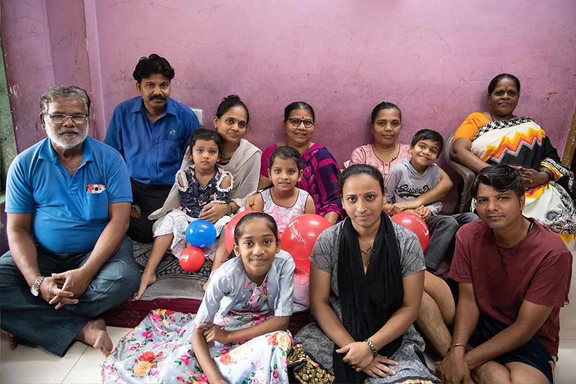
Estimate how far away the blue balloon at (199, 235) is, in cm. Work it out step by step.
Edge pixels: (185, 234), (217, 234)
True span ≈ 21.2 cm
Apparent span = 217 - 185 = 32 px
Focal length ≈ 390 px
Distance = focal length * true span / apparent span = 390 * 21.2 / 32 = 258.4 cm
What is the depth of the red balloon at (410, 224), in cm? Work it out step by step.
Edge pixels: (391, 215), (425, 248)
True span ≈ 31.2 cm
Apparent span = sqrt((425 - 391)^2 + (248 - 215)^2) = 47 px
Distance = focal length * true span / apparent span = 390 * 31.2 / 47 = 258.9 cm
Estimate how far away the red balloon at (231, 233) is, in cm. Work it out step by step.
Edge pixels: (254, 210), (227, 251)
True span ≈ 32.5 cm
Apparent span = sqrt((254 - 227)^2 + (251 - 210)^2) = 49 px
Distance = focal length * true span / apparent span = 390 * 32.5 / 49 = 258.7 cm
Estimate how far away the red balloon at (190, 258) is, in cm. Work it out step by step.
Edge pixels: (191, 245), (191, 272)
True span ≈ 17.4 cm
Apparent span = 272 - 245 = 27 px
Distance = focal length * true span / apparent span = 390 * 17.4 / 27 = 251.3 cm
